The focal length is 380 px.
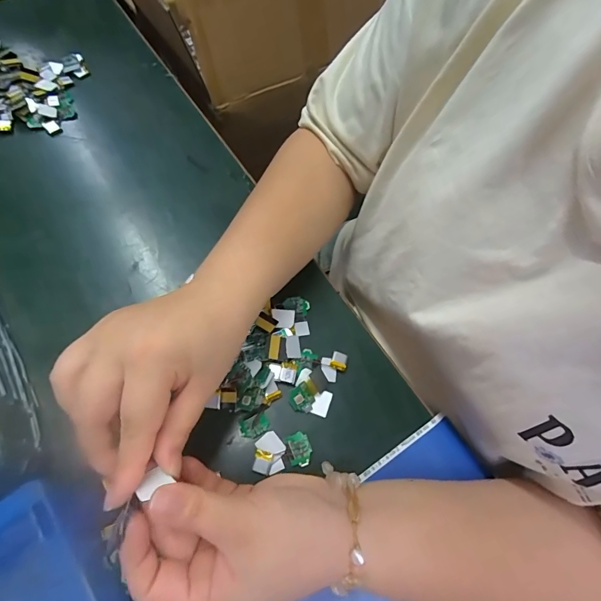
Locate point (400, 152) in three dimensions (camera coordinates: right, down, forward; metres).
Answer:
(0.076, -0.113, 0.286)

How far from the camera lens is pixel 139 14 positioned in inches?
24.05

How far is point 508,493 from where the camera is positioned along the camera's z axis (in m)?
0.254

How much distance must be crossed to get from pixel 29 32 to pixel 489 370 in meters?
0.710

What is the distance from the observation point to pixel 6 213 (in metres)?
0.390

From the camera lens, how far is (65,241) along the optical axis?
37.9 centimetres

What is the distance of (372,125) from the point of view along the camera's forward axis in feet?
0.974

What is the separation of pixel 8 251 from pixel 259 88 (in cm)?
39.1

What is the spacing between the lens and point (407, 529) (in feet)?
0.721

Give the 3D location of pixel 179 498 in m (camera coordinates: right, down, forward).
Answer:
(-0.062, 0.102, 0.195)

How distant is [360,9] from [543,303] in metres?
0.556

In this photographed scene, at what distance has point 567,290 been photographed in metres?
0.200

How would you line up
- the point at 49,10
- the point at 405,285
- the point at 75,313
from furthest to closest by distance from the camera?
the point at 49,10 → the point at 75,313 → the point at 405,285

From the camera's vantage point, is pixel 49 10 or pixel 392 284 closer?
pixel 392 284

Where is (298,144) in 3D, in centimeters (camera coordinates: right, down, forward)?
(-0.2, -14.6, 35.1)

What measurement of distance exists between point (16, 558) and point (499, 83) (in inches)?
16.67

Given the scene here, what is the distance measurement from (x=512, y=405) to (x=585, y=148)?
141 millimetres

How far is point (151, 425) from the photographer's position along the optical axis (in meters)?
0.201

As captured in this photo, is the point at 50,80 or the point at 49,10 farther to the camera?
the point at 49,10

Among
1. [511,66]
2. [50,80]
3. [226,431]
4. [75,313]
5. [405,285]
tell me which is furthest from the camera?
[50,80]

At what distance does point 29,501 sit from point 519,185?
338mm

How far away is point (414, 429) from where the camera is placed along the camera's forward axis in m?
0.324

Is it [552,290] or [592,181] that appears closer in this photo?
[592,181]
